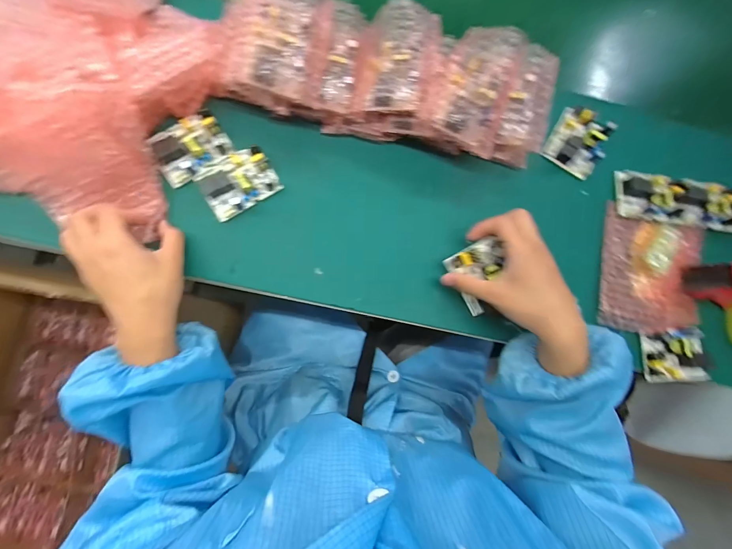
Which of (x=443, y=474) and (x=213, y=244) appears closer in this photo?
(x=443, y=474)

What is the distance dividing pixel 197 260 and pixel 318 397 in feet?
0.860

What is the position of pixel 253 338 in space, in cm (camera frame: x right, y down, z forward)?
(-19.8, 11.3, 55.2)

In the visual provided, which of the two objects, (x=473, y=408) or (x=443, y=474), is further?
(x=473, y=408)

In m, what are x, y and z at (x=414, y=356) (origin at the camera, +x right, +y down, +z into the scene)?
(0.086, 0.146, 0.557)

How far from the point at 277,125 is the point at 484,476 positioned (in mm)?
448

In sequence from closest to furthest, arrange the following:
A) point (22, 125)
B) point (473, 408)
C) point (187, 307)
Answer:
1. point (22, 125)
2. point (187, 307)
3. point (473, 408)

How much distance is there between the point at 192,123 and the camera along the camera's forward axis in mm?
366

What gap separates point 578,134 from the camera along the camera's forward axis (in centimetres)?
42.2

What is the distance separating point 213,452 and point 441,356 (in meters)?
0.380

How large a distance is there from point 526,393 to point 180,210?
42.2 centimetres

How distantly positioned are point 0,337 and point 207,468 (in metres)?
0.553

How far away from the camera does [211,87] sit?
0.368 metres

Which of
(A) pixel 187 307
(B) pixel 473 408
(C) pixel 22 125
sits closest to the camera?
(C) pixel 22 125

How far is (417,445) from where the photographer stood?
1.221 ft

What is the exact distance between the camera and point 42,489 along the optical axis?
1.888 ft

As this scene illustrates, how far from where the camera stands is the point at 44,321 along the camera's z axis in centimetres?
60.1

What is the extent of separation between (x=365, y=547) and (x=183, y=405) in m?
0.213

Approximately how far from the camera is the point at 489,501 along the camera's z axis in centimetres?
27.6

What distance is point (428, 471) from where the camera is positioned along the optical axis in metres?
0.325

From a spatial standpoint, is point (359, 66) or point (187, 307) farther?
point (187, 307)

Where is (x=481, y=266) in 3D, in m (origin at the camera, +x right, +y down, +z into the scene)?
(0.132, -0.010, 0.359)

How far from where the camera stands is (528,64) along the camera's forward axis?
35.1cm
